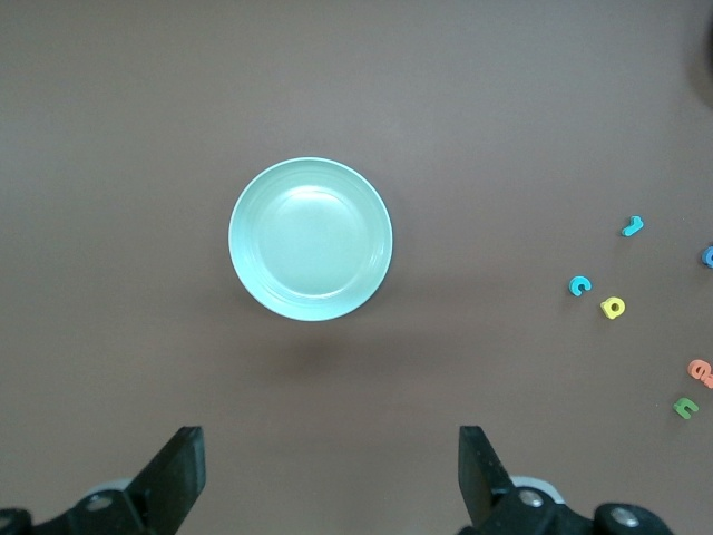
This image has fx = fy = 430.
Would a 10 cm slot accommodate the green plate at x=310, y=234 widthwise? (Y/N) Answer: N.
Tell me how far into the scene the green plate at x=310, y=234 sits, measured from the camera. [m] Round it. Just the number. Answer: 0.54
